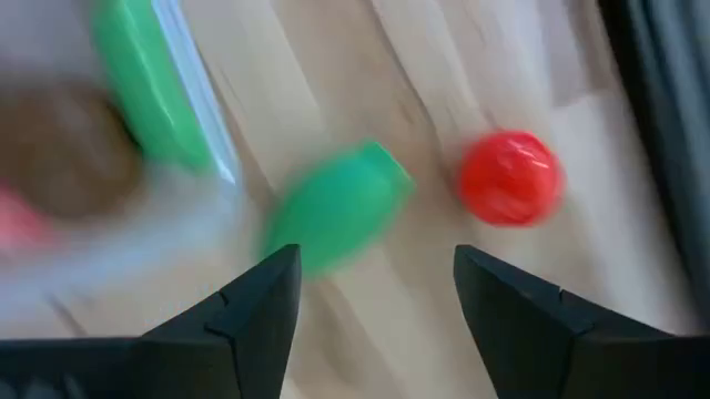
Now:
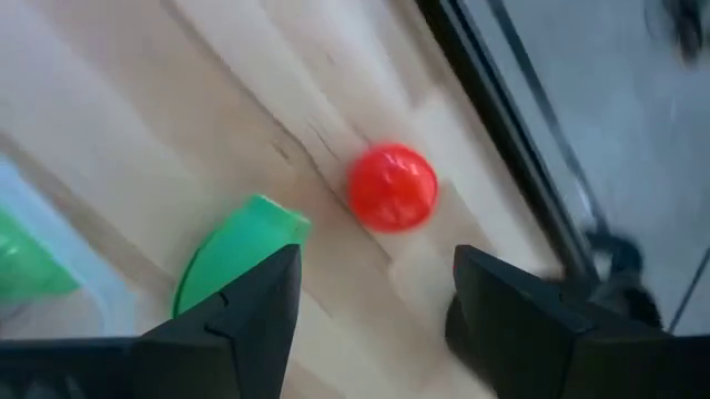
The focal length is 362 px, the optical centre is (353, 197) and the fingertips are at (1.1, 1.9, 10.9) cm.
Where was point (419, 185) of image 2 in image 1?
[538, 176]
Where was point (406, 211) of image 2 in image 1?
[515, 203]
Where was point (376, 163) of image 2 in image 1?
[498, 146]
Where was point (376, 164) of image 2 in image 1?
[498, 147]
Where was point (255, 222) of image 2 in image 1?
[364, 165]
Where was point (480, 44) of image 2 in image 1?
[666, 59]
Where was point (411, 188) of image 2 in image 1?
[528, 177]
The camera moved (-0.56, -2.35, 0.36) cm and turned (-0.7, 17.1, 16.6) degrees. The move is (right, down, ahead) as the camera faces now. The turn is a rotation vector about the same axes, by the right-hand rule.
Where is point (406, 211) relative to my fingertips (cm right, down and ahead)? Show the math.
Match in image 1: (515, 203)
Lens distortion: small
With the camera's turn undone = (515, 203) rotated by (0.7, -17.1, -16.6) degrees = (394, 170)
Shift in y = 170 - 211 = -41 px
Pixels from centre = 170 - 197 = -27 px
Depth = (focal length × move down - pixels from centre × move ahead) / shift = (362 × (-2.35) - (-27) × 0.36) / (-41) = (-850.7 - (-9.72)) / (-41) = -840.98 / (-41) = 20.5 cm
Right of the camera = (x - centre x) × depth / focal length = (406 - 353) × 20.5 / 362 = 3.0 cm
Down from the camera = (y - centre y) × depth / focal length = (211 - 197) × 20.5 / 362 = 0.8 cm
Offset = (right, down, depth) - fingertips = (3.0, 0.8, 20.5) - (1.1, 1.9, 10.9) = (1.9, -1.1, 9.6) cm
Between the fingers? no
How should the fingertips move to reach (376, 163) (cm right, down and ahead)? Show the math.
Match in image 1: (498, 146)
Lens distortion: small
With the camera's turn undone = (498, 146) rotated by (0.7, -17.1, -16.6) degrees = (365, 123)
Shift in y = 123 - 163 = -40 px
Pixels from centre = 123 - 197 = -74 px
Depth = (focal length × move down - pixels from centre × move ahead) / shift = (362 × (-2.35) - (-74) × 0.36) / (-40) = (-850.7 - (-26.64)) / (-40) = -824.06 / (-40) = 20.6 cm
Right of the camera = (x - centre x) × depth / focal length = (376 - 353) × 20.6 / 362 = 1.3 cm
Down from the camera = (y - centre y) × depth / focal length = (163 - 197) × 20.6 / 362 = -1.9 cm
Offset = (right, down, depth) - fingertips = (1.3, -1.9, 20.6) - (1.1, 1.9, 10.9) = (0.2, -3.8, 9.7) cm
Between the fingers? no
